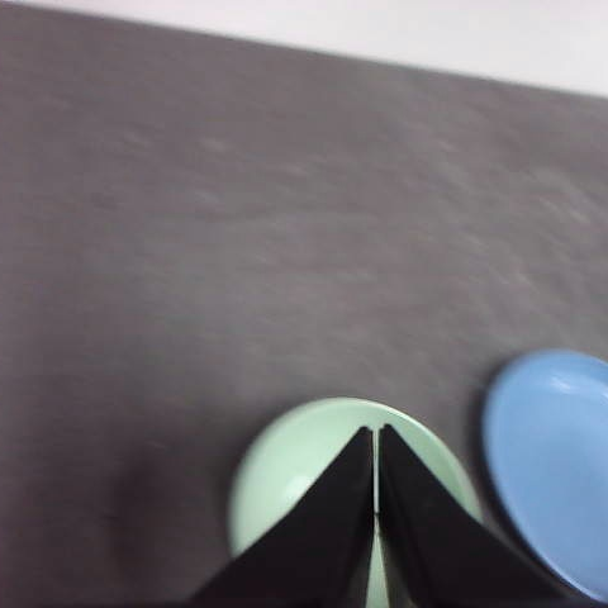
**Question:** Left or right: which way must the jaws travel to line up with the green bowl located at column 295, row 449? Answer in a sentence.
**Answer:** The answer is left.

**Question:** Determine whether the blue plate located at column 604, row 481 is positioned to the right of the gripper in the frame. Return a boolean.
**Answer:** true

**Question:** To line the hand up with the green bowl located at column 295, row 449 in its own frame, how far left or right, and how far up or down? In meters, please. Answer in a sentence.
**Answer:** To center the green bowl located at column 295, row 449 on the tool axis, the gripper moves 0.049 m to the left and 0.130 m down.

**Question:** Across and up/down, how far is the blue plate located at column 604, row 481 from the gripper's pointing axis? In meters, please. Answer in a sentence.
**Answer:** Move the gripper 0.170 m to the right and 0.207 m down.

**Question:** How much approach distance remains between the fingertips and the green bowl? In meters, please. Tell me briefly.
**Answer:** 0.186 m along the approach axis.

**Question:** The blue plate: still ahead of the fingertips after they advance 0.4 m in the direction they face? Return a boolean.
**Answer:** false

